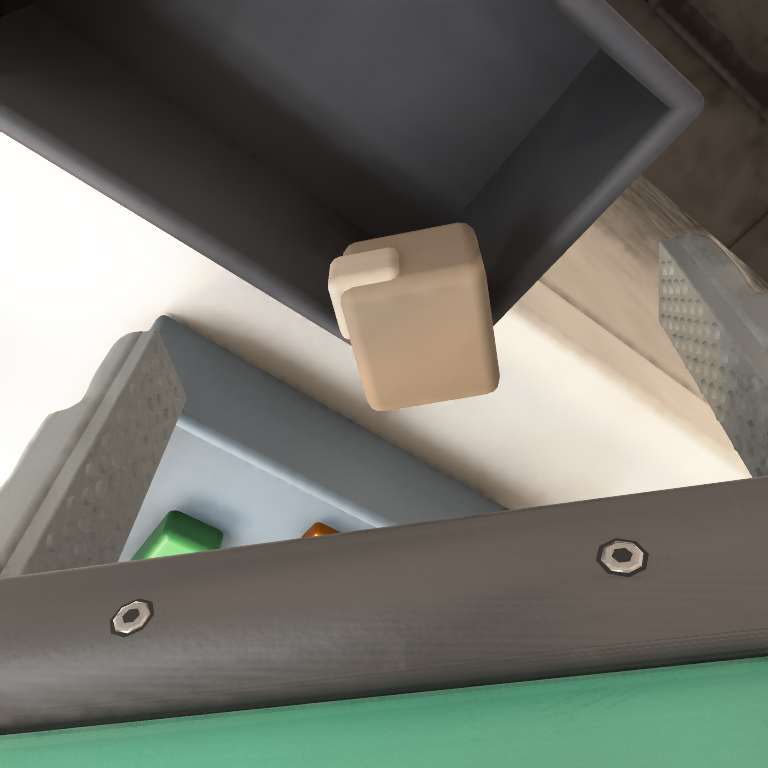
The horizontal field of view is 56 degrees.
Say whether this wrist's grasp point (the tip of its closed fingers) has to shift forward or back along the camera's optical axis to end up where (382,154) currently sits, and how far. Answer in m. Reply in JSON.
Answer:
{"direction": "forward", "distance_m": 0.021}

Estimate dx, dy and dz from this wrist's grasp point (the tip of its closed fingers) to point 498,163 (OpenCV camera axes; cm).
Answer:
(2.5, -4.3, 2.2)

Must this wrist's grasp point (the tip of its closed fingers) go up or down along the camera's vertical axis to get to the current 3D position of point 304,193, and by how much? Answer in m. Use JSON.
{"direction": "up", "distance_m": 0.036}

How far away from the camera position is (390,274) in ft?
0.411

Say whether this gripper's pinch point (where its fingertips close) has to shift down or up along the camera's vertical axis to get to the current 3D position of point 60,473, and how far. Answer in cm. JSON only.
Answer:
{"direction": "down", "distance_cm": 2.9}

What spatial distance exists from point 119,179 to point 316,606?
0.321 feet

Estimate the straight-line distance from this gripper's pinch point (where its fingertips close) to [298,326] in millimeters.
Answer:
68

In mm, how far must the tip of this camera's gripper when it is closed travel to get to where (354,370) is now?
72

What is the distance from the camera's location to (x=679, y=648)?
0.061m

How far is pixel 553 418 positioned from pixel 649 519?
0.575 feet

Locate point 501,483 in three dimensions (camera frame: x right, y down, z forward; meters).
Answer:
(0.042, 0.036, 0.263)

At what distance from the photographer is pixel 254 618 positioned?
0.073m

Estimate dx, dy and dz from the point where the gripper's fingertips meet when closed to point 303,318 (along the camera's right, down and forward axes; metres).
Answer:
(-0.029, -0.007, 0.058)

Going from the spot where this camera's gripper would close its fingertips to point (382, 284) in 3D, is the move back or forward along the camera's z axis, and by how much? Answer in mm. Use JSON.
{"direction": "back", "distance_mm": 39}

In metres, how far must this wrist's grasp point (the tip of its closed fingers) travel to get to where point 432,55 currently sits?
0.065

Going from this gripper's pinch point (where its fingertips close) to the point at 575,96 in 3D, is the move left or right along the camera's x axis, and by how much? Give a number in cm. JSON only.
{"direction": "right", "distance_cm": 4.0}

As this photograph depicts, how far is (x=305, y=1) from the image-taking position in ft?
0.540

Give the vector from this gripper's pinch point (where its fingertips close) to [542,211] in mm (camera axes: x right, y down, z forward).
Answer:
(28, -23, -12)

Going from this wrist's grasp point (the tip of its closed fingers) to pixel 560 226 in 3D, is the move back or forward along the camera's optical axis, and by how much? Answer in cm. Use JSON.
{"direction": "back", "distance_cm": 2.1}

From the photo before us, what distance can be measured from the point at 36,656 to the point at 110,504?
60 mm
